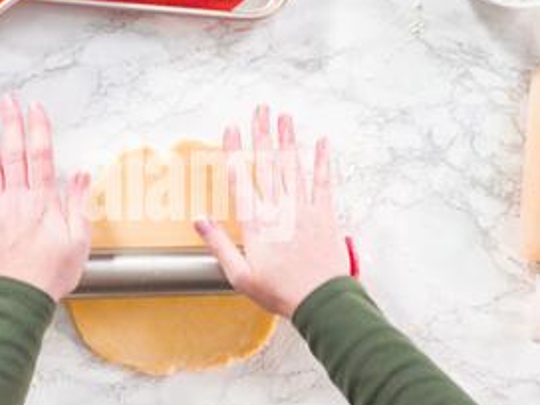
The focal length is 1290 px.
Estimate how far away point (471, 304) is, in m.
1.309
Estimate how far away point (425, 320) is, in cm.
130.5
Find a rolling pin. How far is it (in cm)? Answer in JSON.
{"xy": [118, 274], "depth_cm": 120.6}
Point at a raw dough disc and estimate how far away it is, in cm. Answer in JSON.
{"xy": [167, 316], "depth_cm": 126.1}
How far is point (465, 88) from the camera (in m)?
1.302
